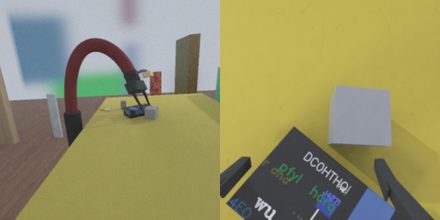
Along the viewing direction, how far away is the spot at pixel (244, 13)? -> About 0.196 meters.
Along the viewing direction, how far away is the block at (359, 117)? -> About 0.132 meters.
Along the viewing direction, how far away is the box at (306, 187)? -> About 0.124 meters.
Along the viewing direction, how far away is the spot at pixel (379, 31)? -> About 0.211 meters.
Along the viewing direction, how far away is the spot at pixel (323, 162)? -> About 0.130 meters.
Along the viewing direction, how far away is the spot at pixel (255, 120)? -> About 0.169 meters.
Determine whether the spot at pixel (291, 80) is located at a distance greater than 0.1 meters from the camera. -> Yes.
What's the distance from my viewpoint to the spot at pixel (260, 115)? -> About 0.171 meters.
